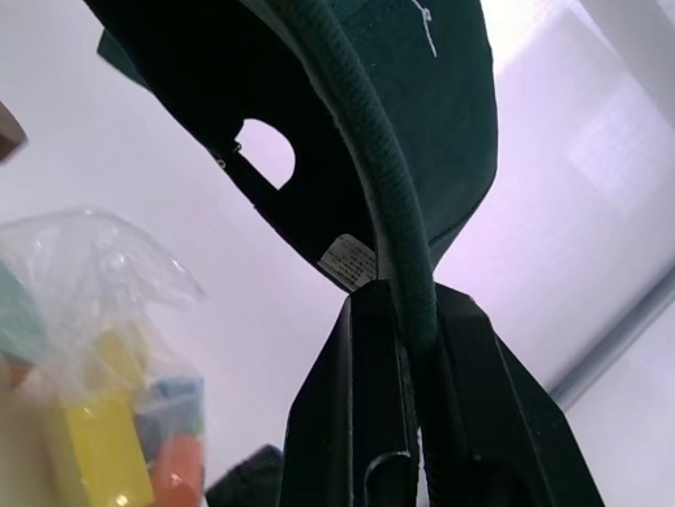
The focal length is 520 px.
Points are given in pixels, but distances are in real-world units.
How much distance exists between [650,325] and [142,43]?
2.965 ft

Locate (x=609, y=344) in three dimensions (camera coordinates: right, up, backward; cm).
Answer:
(44.1, -14.8, -84.6)

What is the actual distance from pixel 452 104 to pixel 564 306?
2.564 ft

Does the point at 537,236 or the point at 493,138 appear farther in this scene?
the point at 537,236

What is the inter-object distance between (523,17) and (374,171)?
0.752m

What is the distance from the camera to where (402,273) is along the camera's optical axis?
0.252ft

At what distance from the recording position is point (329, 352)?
0.245 ft

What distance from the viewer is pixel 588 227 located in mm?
814

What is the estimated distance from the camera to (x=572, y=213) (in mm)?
804

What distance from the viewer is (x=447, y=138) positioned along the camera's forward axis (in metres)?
0.131

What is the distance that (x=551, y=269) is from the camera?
2.662ft

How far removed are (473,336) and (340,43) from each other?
45 mm

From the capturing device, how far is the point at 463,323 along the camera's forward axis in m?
0.077

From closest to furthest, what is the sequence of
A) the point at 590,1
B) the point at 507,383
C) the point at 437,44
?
the point at 507,383 < the point at 437,44 < the point at 590,1

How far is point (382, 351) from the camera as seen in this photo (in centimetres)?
7.2

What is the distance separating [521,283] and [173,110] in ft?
2.326

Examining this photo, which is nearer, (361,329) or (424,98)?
(361,329)

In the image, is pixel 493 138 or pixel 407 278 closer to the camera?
pixel 407 278

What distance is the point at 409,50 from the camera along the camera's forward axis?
11.7cm

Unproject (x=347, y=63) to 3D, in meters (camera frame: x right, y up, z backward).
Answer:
(0.001, 0.026, -0.071)

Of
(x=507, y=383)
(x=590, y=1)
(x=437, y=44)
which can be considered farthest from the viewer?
(x=590, y=1)

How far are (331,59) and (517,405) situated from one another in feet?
0.170

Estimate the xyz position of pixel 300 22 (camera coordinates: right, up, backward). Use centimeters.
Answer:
(-0.5, 3.1, -6.9)
